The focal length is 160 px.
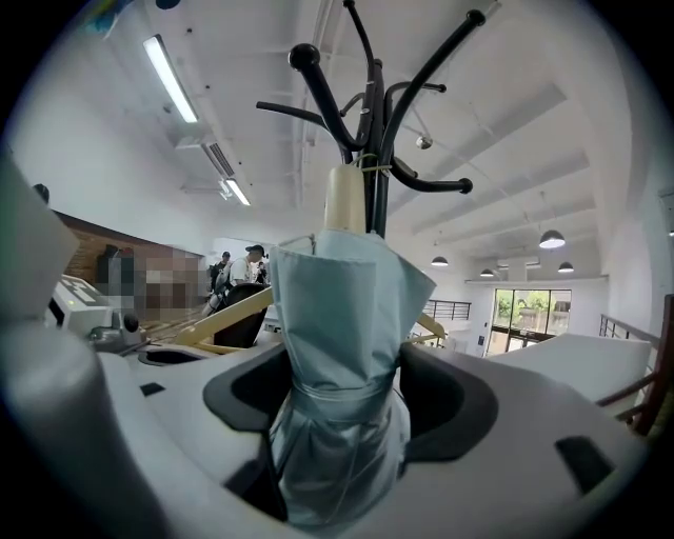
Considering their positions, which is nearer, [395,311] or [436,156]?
[395,311]

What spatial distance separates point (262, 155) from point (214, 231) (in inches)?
113.73

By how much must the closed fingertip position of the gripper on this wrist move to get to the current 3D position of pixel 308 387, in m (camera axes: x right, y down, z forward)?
(-0.010, 0.008, -0.038)

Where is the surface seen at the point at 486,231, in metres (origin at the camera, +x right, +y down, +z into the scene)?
(4.207, -1.046, 3.605)

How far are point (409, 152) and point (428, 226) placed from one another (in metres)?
2.602

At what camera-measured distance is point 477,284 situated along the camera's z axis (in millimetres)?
5403

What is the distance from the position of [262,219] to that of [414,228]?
4.648 m

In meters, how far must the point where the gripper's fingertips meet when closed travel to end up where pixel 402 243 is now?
5.343

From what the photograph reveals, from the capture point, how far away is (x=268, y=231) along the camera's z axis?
4.364 m

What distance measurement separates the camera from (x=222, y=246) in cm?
408.3

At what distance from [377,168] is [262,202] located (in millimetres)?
5073

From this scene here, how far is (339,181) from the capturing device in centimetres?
10.0

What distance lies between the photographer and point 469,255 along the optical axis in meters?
5.243

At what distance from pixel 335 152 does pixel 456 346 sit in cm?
759.6

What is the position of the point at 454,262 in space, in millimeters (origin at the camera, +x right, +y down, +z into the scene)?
(4272, -166, 5248)

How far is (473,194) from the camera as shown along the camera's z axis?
8.766ft

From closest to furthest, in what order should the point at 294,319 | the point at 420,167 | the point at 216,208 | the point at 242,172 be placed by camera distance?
the point at 294,319 → the point at 420,167 → the point at 242,172 → the point at 216,208

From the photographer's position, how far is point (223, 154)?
182.9cm

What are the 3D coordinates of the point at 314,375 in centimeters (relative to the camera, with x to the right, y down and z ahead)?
(-1.3, 5.2, 6.7)

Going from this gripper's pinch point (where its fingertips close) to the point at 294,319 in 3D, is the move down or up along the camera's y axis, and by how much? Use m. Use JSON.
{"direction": "up", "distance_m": 0.031}

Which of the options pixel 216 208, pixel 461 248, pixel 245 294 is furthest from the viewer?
pixel 461 248

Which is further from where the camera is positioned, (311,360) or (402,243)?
(402,243)

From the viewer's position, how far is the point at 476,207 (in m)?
2.983

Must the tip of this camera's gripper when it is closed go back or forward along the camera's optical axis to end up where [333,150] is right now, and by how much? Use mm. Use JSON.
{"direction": "forward", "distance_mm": 2286}

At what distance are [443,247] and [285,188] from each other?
545.3 cm

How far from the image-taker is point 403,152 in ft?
7.415

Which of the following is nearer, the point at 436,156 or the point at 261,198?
the point at 436,156
